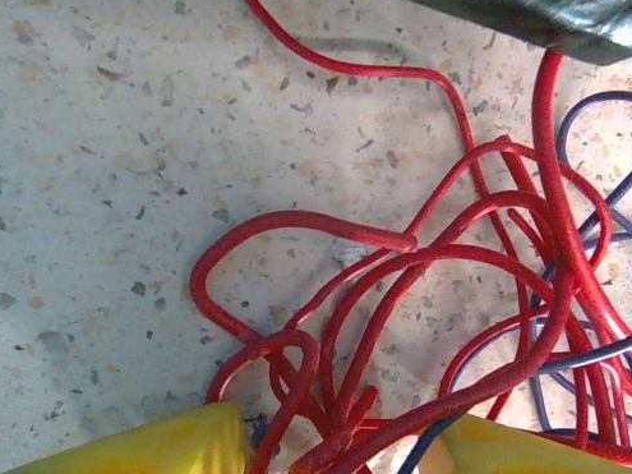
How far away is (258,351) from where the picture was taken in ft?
0.306

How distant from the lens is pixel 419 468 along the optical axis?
0.090 meters

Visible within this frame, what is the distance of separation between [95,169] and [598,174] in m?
0.105

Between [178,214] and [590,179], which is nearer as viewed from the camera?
[178,214]

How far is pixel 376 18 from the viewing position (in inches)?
3.77

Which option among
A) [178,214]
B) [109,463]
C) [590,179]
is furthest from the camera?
[590,179]

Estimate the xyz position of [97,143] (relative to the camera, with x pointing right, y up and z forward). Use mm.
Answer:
(-38, 16, 86)

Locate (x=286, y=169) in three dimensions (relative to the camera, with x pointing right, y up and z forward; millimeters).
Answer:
(-6, 13, 94)

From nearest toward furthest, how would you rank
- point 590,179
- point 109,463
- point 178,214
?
point 109,463 → point 178,214 → point 590,179

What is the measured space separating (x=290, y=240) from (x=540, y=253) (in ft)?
0.182

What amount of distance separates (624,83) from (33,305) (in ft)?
0.425

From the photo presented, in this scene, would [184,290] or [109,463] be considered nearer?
[109,463]

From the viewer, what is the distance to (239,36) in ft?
0.295

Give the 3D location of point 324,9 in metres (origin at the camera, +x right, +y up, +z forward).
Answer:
(0.002, 0.042, 0.093)

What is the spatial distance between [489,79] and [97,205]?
0.080 metres

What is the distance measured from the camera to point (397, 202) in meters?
0.100

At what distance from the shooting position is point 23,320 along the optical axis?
0.085 metres

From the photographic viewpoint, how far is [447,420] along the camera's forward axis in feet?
0.259

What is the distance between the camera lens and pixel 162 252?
0.090 metres

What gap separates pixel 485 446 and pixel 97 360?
0.219ft

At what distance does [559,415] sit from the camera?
114mm

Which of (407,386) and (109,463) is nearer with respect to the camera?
(109,463)

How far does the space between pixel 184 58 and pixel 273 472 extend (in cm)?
8.1
